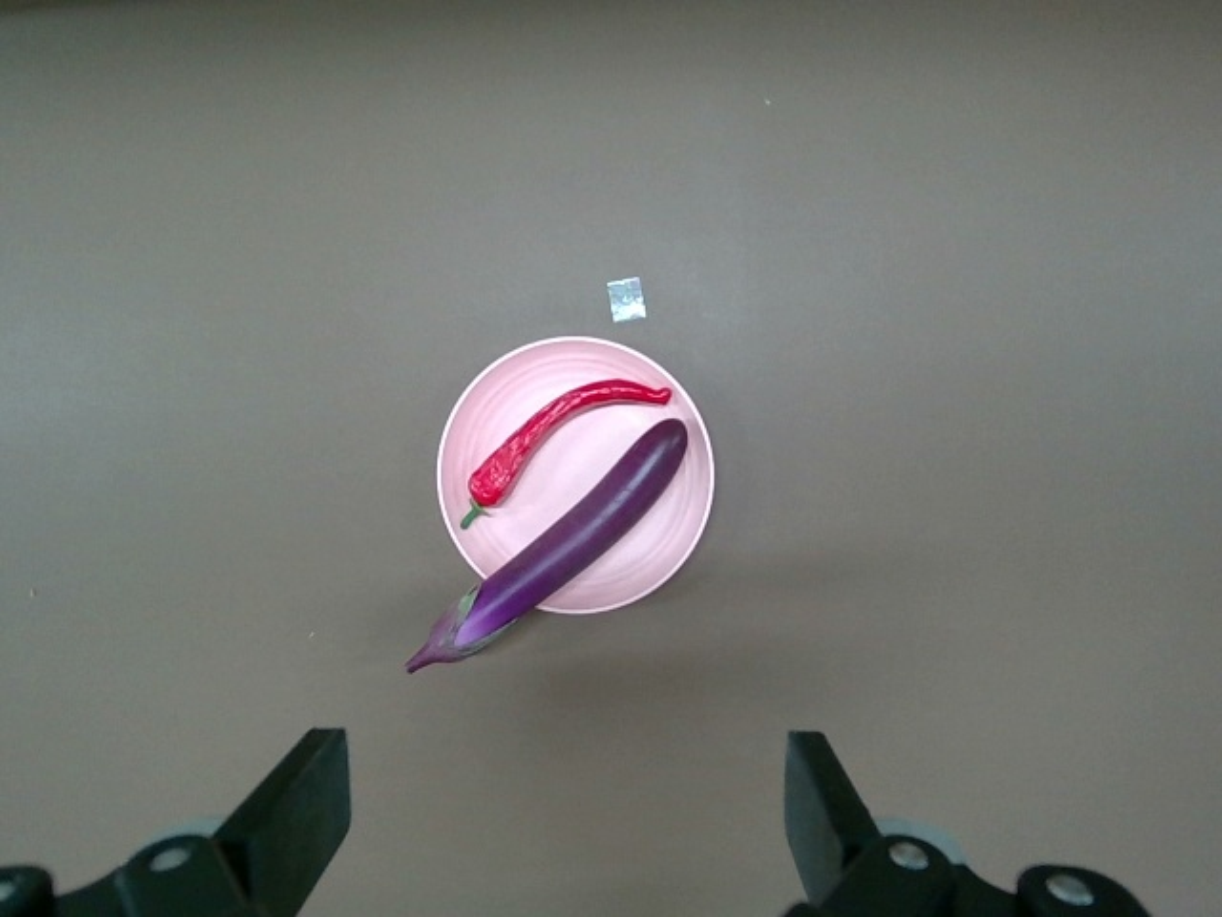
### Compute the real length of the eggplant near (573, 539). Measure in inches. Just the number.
9.0

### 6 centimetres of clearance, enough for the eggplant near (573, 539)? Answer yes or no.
yes

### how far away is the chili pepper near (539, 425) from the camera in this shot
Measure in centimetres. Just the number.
52.2

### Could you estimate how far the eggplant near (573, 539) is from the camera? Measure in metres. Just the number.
0.488

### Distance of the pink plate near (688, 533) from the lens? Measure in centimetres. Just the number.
52.9

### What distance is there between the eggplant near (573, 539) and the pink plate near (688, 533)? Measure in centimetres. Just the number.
8.9

